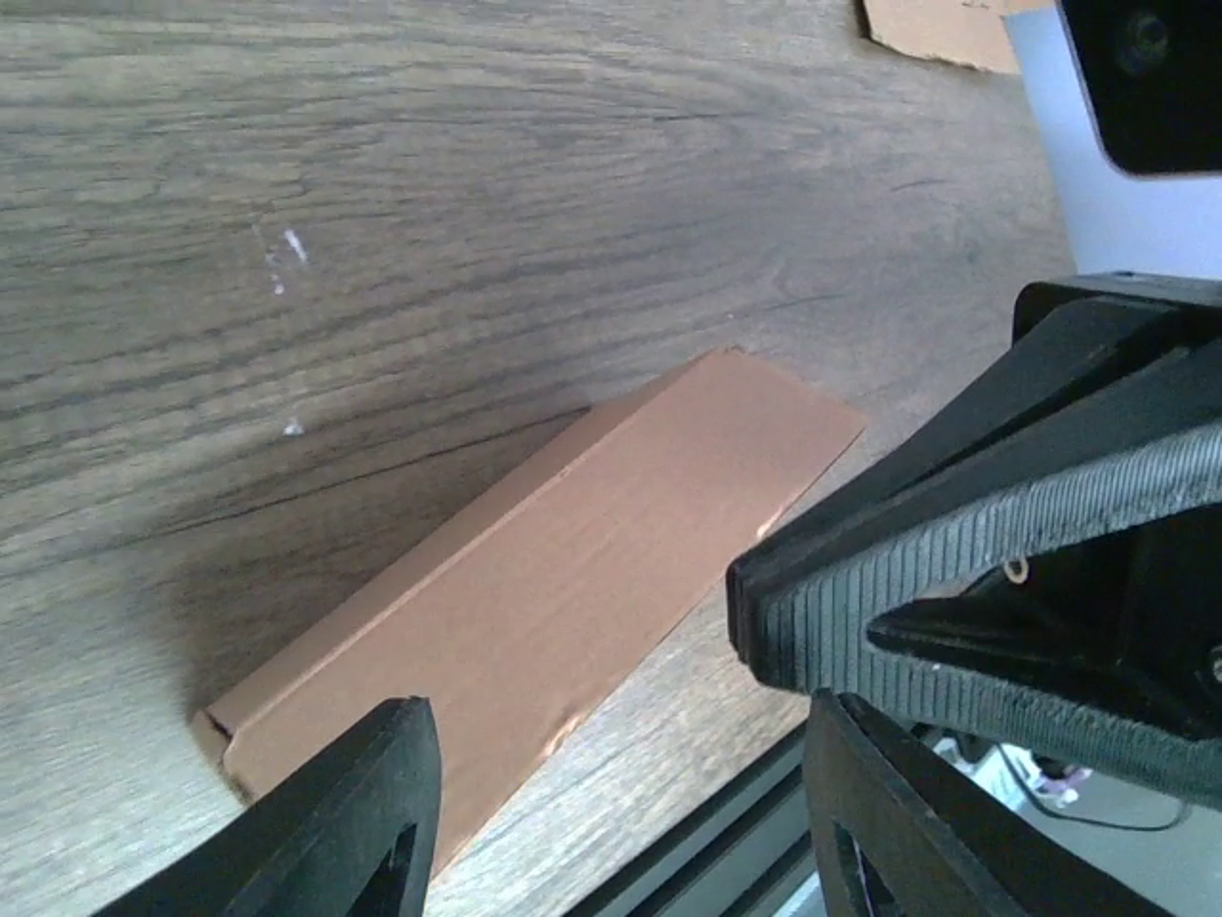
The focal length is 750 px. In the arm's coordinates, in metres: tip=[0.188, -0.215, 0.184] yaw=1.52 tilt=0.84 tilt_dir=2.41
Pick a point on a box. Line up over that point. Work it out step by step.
Box: pixel (524, 610)
Going straight down, the gripper lands at: (411, 684)
Error right in the image ≈ 0.024 m
Error up in the image ≈ 0.015 m
Image right, in the arm's axes = (cos(yaw), sin(yaw)) = (cos(1.52), sin(1.52)) = (0.051, 0.999)
Image up, in the arm's axes = (-sin(yaw), cos(yaw)) = (-0.999, 0.051)
Move = error right * image right + error up * image up = 0.024 * (0.051, 0.999) + 0.015 * (-0.999, 0.051) = (-0.014, 0.025) m
New position = tip + move = (0.188, -0.215) + (-0.014, 0.025) = (0.174, -0.190) m
Length of the move = sqrt((-0.014)^2 + 0.025^2) = 0.029 m
Lined up to begin with (within 0.02 m)? 0.029 >= 0.02, so no
